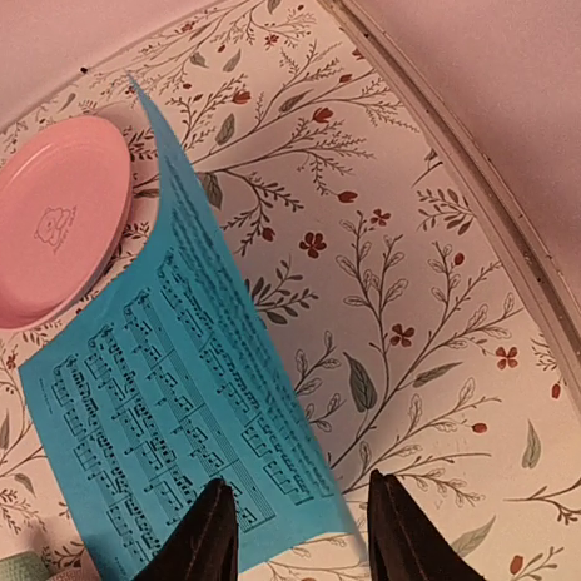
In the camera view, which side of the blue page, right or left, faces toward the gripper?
Right
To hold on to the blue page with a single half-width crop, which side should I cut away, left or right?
Right
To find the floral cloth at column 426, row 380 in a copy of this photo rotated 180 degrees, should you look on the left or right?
Left
